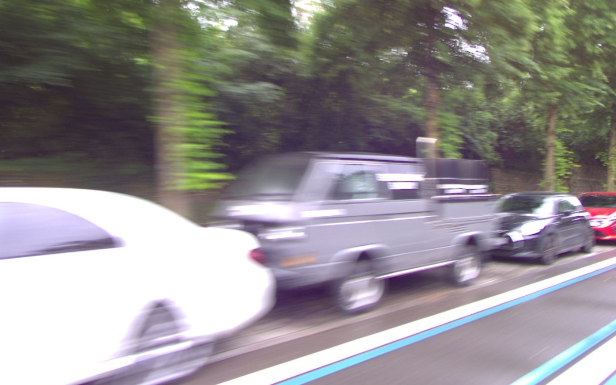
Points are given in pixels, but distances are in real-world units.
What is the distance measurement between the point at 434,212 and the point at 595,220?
8195 millimetres

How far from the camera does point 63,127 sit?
482 inches

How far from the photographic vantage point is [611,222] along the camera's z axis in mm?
11852

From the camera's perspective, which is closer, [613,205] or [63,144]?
[63,144]

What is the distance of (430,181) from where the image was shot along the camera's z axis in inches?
249

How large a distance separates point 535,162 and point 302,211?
28387mm

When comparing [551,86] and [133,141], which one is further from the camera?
[551,86]

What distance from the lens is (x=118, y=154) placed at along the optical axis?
13.1 meters

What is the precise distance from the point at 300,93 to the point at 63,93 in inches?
335

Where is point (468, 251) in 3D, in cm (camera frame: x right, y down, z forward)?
(246, 87, 683)

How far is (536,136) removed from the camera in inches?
995

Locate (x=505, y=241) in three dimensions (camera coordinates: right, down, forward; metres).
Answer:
(3.93, 0.94, 8.87)

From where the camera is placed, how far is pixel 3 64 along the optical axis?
32.0 ft

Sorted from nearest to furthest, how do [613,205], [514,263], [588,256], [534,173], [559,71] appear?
[514,263] < [588,256] < [613,205] < [559,71] < [534,173]

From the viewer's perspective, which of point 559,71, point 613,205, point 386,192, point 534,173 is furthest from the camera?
point 534,173

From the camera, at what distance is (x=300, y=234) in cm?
468

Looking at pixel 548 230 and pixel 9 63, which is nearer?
pixel 548 230

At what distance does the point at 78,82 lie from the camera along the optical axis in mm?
12202

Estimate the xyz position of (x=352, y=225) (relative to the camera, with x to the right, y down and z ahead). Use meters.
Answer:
(0.51, 0.37, 5.09)

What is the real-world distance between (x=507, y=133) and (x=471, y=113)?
3411 mm

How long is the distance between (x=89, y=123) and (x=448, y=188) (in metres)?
9.94

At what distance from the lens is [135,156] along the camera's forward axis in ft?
45.0

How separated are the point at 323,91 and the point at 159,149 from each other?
269 inches
